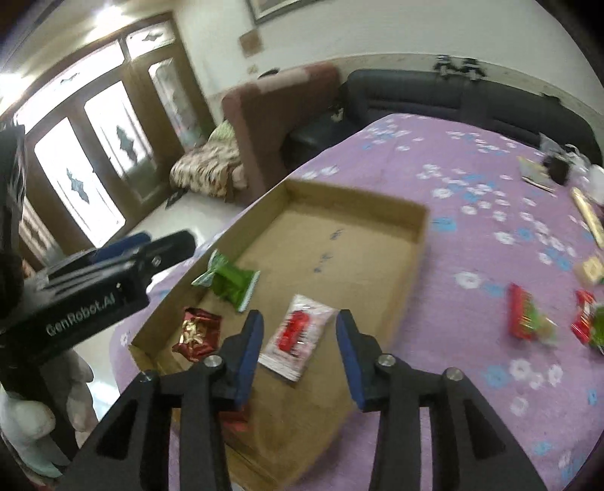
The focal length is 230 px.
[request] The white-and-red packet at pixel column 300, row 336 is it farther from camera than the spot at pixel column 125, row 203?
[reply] No
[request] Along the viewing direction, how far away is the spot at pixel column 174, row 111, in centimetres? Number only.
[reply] 222.6
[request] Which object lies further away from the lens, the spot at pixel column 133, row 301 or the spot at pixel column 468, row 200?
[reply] spot at pixel column 468, row 200
